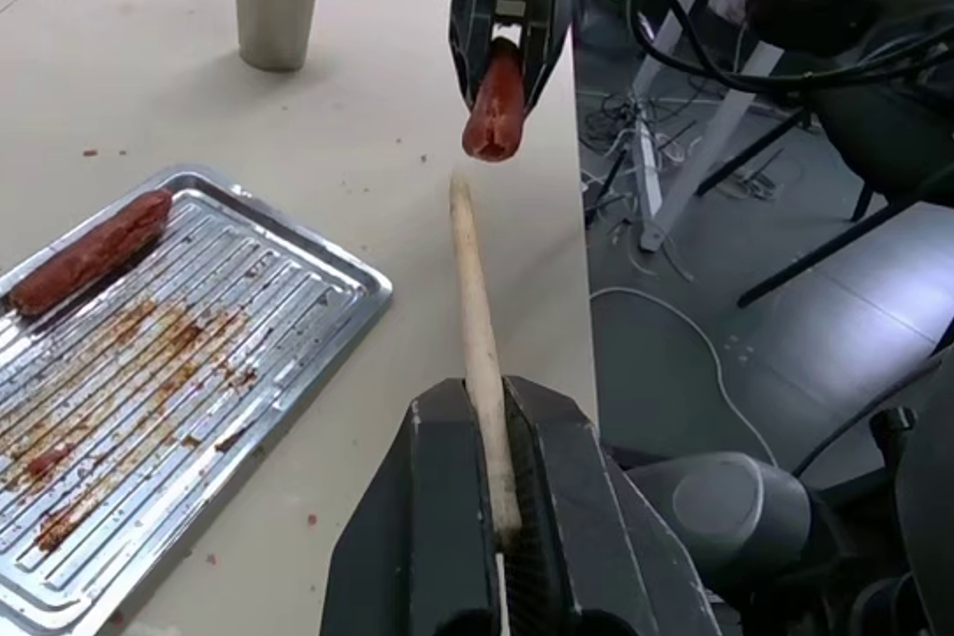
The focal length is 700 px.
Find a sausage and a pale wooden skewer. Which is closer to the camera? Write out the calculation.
Sausage: at (139, 222), depth ~ 32.9 cm
Pale wooden skewer: at (482, 369), depth ~ 10.2 cm
Depths: 10.2 < 32.9
Answer: pale wooden skewer
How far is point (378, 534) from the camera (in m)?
0.069
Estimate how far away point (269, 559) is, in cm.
25.6
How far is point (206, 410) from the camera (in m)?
0.285
